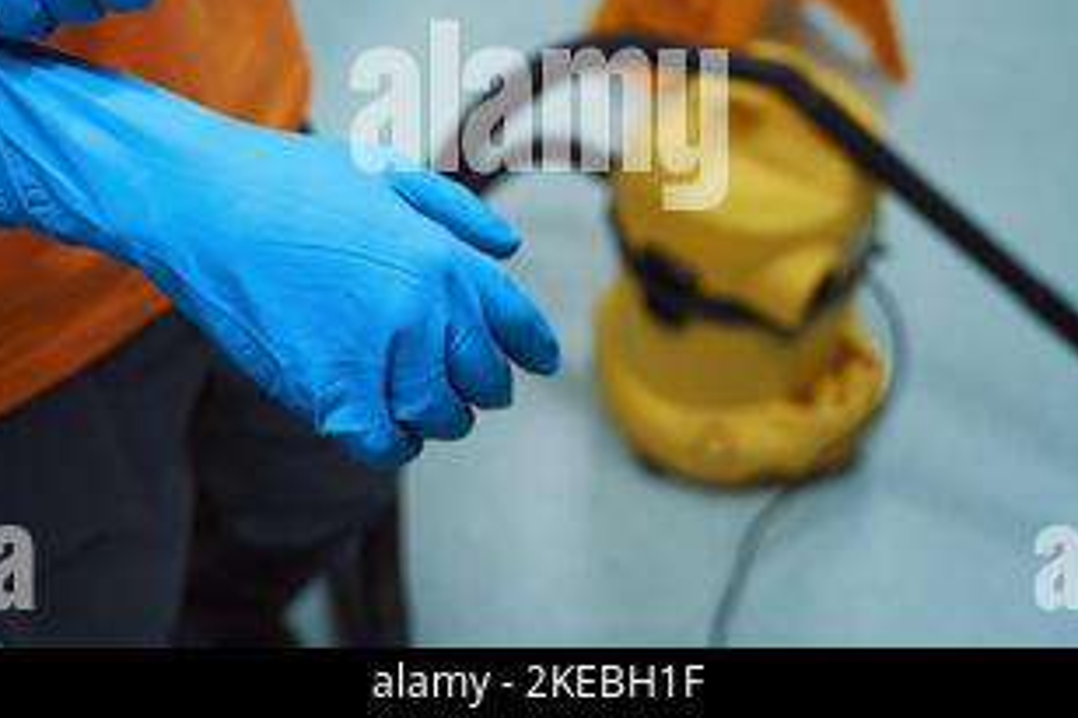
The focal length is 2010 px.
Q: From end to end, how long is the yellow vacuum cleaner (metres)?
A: 0.45
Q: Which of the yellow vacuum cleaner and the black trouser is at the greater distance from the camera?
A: yellow vacuum cleaner
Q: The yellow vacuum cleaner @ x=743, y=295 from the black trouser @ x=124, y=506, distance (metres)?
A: 0.65
